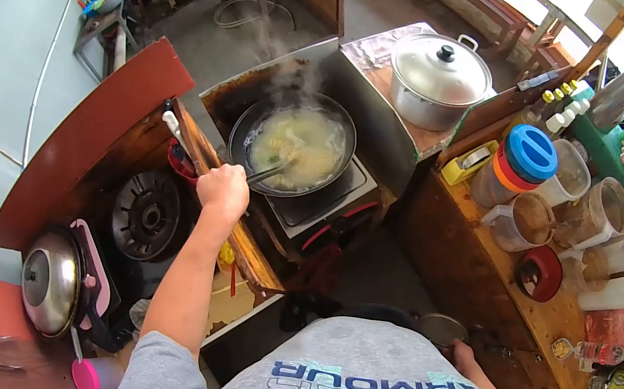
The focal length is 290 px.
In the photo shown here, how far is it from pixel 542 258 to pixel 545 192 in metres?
0.191

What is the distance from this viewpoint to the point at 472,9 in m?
1.846

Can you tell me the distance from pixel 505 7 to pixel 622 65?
1.149 m

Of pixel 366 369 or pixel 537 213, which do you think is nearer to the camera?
pixel 366 369

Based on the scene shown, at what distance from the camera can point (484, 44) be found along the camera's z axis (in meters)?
1.969

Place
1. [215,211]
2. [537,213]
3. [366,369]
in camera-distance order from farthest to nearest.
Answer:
[537,213] > [215,211] > [366,369]

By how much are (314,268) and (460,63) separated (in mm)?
883

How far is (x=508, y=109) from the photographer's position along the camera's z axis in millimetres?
612

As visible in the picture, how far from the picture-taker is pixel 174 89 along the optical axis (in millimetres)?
679

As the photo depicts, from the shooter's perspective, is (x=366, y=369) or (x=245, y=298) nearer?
(x=366, y=369)

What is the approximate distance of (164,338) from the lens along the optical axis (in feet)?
1.029

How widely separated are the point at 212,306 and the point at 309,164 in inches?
18.81

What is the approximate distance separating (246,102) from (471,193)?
66.2 cm

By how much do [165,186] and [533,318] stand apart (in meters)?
1.100

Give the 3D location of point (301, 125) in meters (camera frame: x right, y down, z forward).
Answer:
(-0.032, -0.190, 0.787)

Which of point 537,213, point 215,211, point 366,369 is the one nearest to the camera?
point 366,369

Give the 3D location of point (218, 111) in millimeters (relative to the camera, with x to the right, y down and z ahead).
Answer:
(-254, -220, 730)

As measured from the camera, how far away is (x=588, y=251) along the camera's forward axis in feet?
1.859

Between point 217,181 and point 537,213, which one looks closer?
point 217,181

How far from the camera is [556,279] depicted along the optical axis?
0.562m

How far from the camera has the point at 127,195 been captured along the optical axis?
0.731 metres

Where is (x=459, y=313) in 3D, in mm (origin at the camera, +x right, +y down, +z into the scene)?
(603, 498, 1027)

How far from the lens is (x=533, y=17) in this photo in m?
1.602
